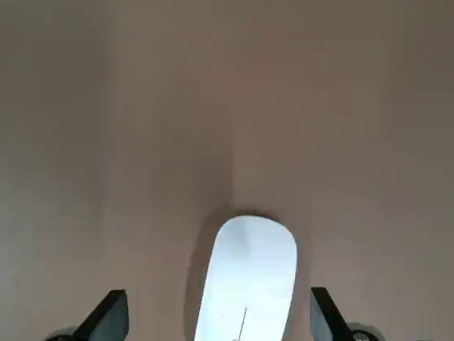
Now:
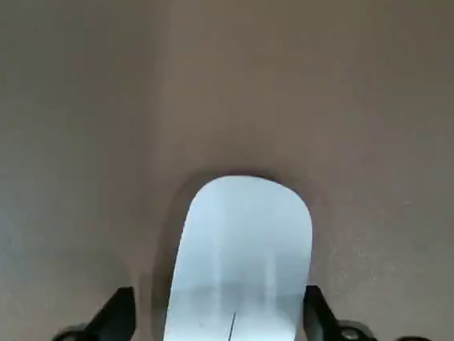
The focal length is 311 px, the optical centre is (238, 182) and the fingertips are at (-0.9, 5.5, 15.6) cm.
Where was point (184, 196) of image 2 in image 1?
[209, 228]
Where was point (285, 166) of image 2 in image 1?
[283, 208]
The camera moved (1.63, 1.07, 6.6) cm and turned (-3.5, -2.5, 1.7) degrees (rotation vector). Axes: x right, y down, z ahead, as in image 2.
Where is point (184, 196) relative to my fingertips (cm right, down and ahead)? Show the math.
In image 1: (209, 228)
Lens distortion: small
Without the rotation = (209, 228) rotated by (3.5, 2.5, -1.7) degrees = (224, 209)
Shift in x = 224 - 184 = 40 px
Pixels from centre = 224 - 238 = -14 px
Depth = (focal length · move right - pixels from centre · move ahead) / shift = (311 · 1.63 - (-14) · 6.6) / 40 = (506.93 - (-92.4)) / 40 = 599.33 / 40 = 15.0 cm
Right of the camera = (x - centre x) · depth / focal length = (184 - 238) · 15.0 / 311 = -2.6 cm
Down from the camera = (y - centre y) · depth / focal length = (196 - 182) · 15.0 / 311 = 0.7 cm
Offset = (right, down, depth) - fingertips = (-2.6, 0.7, 15.0) - (-0.9, 5.5, 15.6) = (-1.7, -4.8, -0.6) cm
Would the fingertips close on that exact spot? no
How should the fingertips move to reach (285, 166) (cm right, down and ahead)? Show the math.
In image 1: (283, 208)
Lens distortion: small
Without the rotation = (283, 208) rotated by (3.5, 2.5, -1.7) degrees = (297, 188)
Shift in y = 188 - 166 = 22 px
Pixels from centre = 188 - 182 = 6 px
Depth = (focal length · move down - pixels from centre · move ahead) / shift = (311 · 1.07 - 6 · 6.6) / 22 = (332.77 - 39.6) / 22 = 293.17 / 22 = 13.3 cm
Right of the camera = (x - centre x) · depth / focal length = (285 - 238) · 13.3 / 311 = 2.0 cm
Down from the camera = (y - centre y) · depth / focal length = (166 - 182) · 13.3 / 311 = -0.7 cm
Offset = (right, down, depth) - fingertips = (2.0, -0.7, 13.3) - (-0.9, 5.5, 15.6) = (2.9, -6.2, -2.3) cm
Would the fingertips close on that exact spot? no
